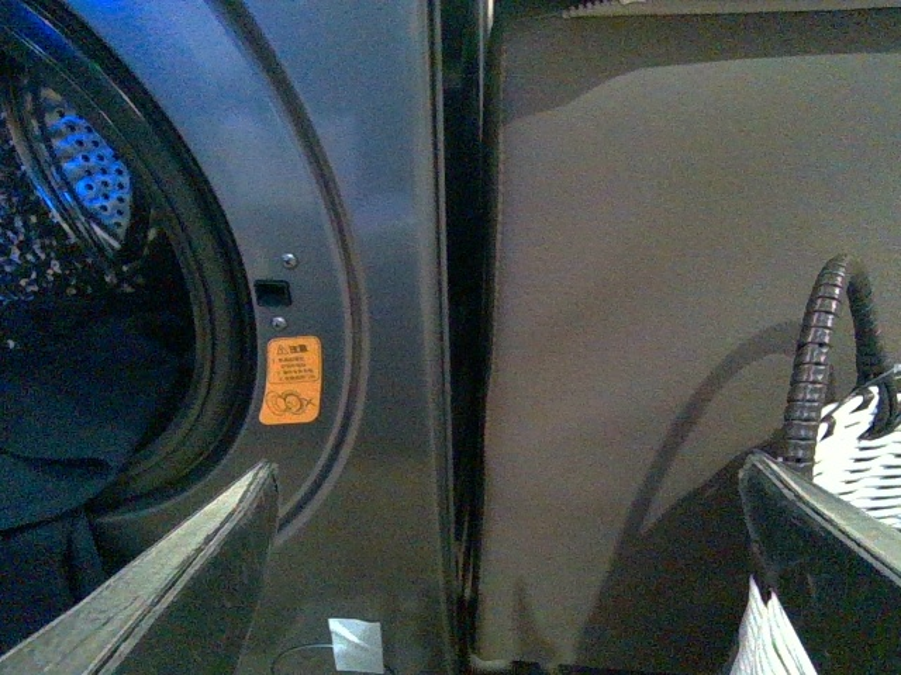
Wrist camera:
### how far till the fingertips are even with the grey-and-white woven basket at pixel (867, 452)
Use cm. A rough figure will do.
14

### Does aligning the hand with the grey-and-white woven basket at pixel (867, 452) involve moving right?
yes

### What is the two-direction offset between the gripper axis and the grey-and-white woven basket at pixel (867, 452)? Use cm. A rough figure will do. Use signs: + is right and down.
(21, 12)

